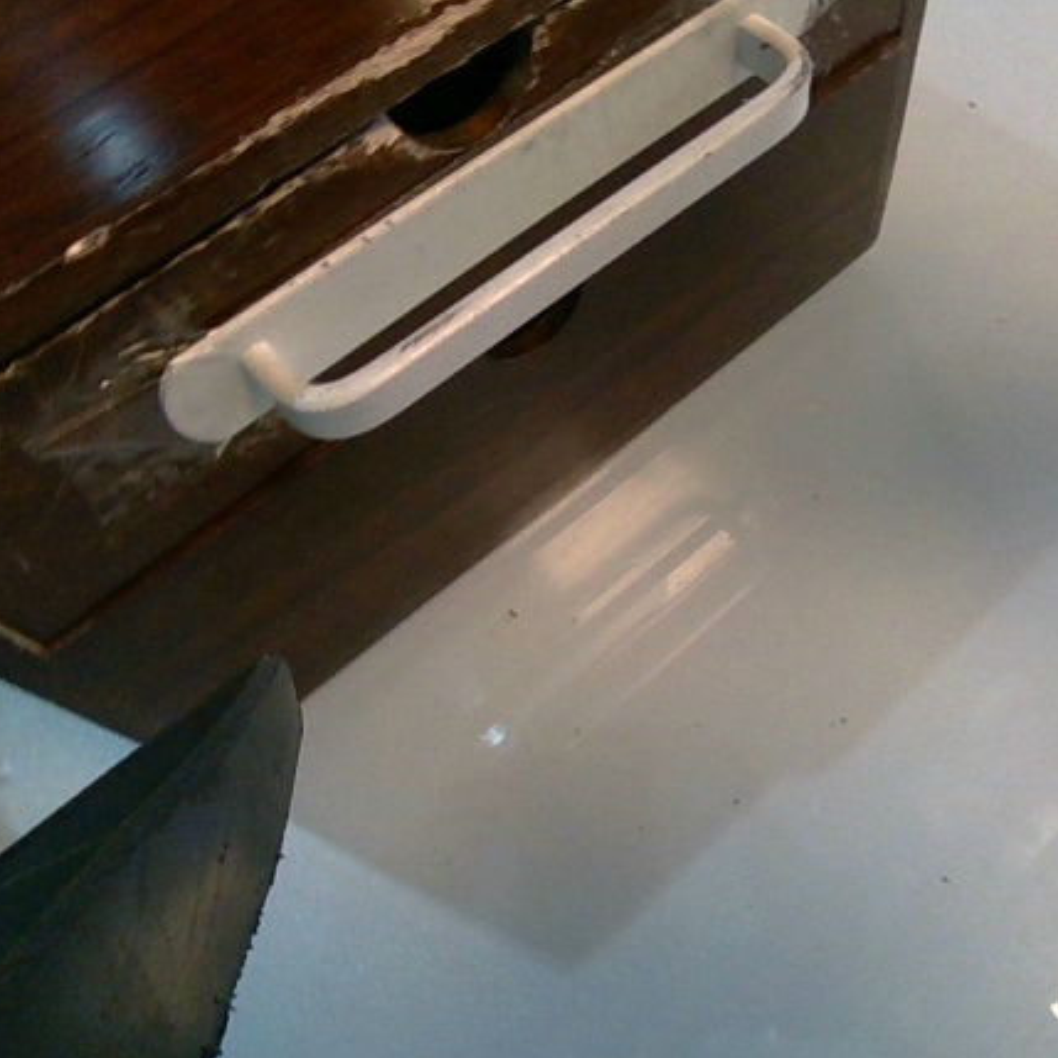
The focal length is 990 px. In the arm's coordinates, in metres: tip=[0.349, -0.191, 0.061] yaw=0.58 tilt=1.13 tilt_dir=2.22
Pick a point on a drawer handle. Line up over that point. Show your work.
Drawer handle: pixel (255, 366)
Where the gripper would land: (710, 1001)
Offset right in the image ≈ -0.091 m
Offset up in the image ≈ 0.102 m
Image right, in the arm's axes = (cos(yaw), sin(yaw)) = (cos(0.58), sin(0.58)) = (0.836, 0.548)
Image up, in the arm's axes = (-sin(yaw), cos(yaw)) = (-0.548, 0.836)
Move = offset right × image right + offset up × image up = -0.091 × (0.836, 0.548) + 0.102 × (-0.548, 0.836) = (-0.132, 0.035) m
Goal = tip + move = (0.349, -0.191) + (-0.132, 0.035) = (0.217, -0.156) m
Distance to move = √((-0.132)² + 0.035²) = 0.137 m
Already lined up (within 0.02 m)? 0.137 ≥ 0.02, so no
